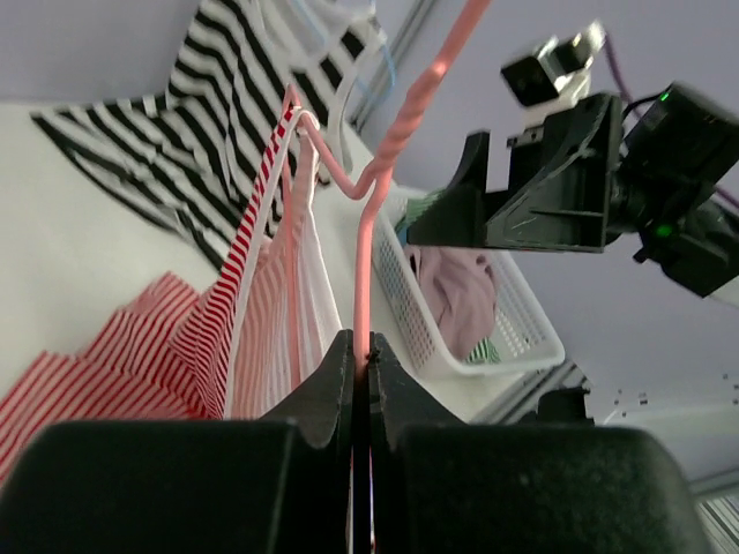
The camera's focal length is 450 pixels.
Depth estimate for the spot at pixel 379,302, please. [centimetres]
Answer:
72.7 cm
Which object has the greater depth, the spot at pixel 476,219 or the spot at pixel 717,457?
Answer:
the spot at pixel 717,457
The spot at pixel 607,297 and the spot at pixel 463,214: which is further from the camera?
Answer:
the spot at pixel 607,297
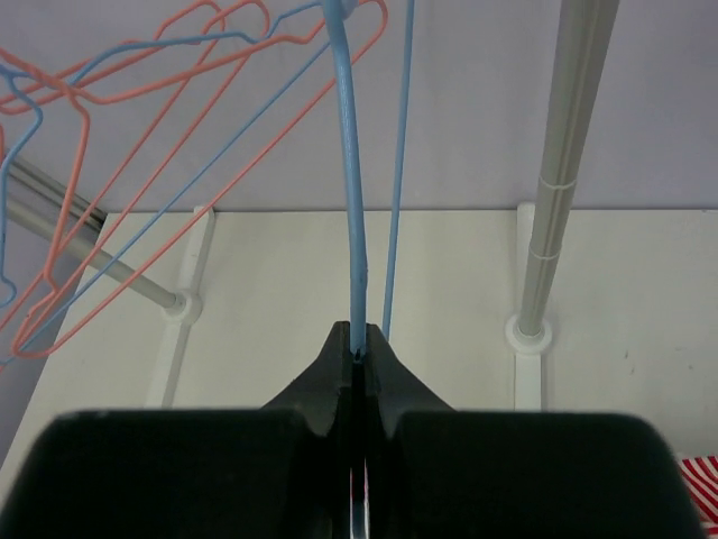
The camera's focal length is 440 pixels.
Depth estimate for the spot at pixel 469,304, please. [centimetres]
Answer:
59.9 cm
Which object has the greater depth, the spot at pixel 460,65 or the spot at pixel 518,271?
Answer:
the spot at pixel 518,271
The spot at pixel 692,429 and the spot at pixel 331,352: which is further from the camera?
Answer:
the spot at pixel 692,429
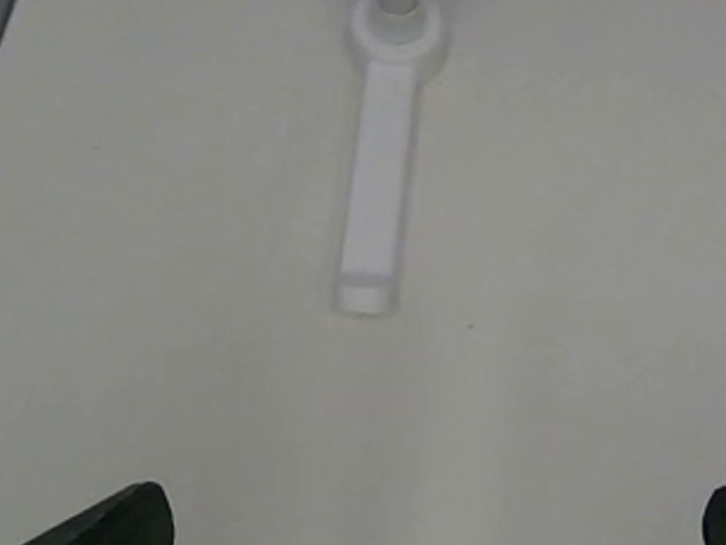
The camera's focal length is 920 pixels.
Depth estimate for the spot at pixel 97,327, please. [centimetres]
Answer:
53.0 cm
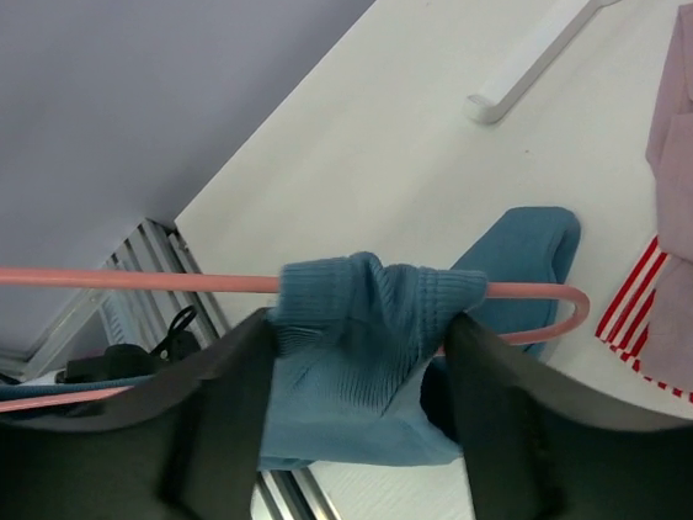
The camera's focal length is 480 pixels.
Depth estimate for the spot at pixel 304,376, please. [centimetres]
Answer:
16.2 cm
